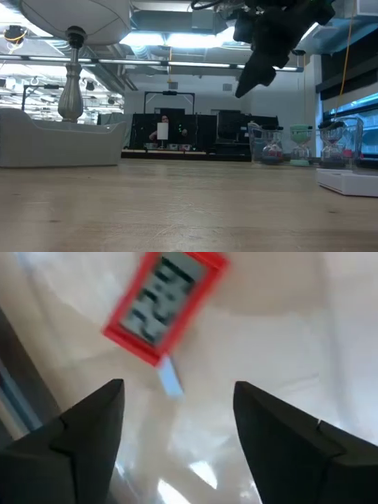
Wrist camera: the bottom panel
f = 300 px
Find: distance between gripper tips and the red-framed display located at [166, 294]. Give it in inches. 2.0
